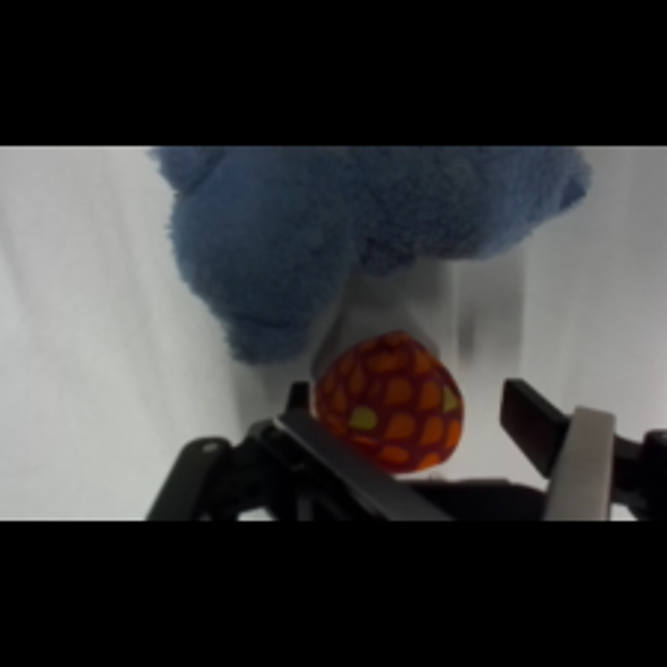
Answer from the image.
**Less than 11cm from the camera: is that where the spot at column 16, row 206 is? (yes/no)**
no

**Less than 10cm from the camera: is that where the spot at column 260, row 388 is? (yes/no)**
no

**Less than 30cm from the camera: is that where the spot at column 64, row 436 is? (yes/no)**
yes

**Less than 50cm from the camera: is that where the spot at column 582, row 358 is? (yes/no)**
yes

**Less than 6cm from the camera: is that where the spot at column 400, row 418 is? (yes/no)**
no

